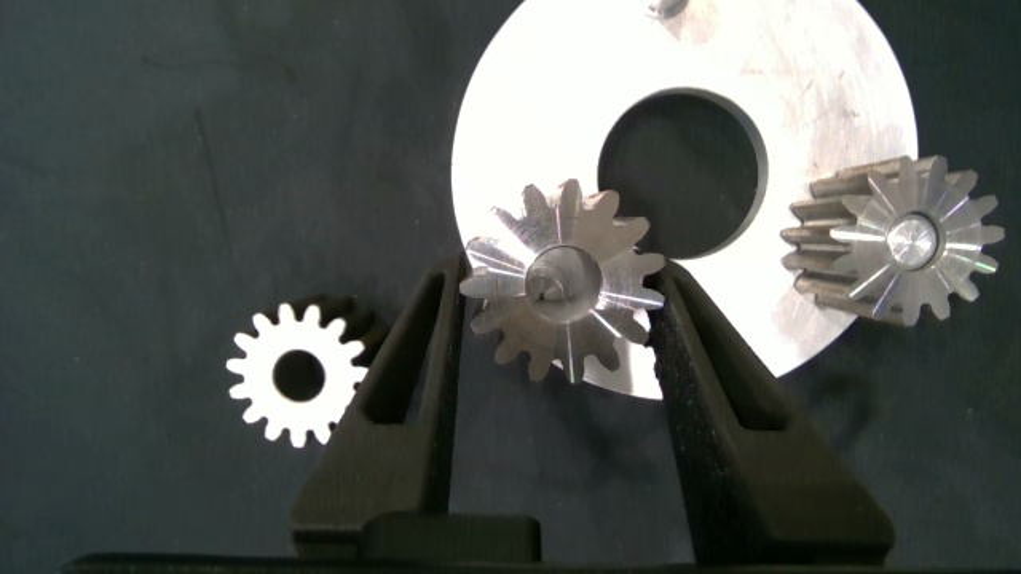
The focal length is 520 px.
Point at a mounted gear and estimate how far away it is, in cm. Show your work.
Position in the image: (559, 273)
Edges: (559, 360), (566, 182)
Size in pixels = sqrt((566 - 559)**2 + (360 - 182)**2) = 178 px
True size ~ 3.6 cm
Distance from the camera = focal length * true size / size in pixels = 520 * 3.6 / 178 = 10.5 cm
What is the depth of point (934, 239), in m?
0.133
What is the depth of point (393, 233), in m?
0.164
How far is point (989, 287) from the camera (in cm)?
16.2
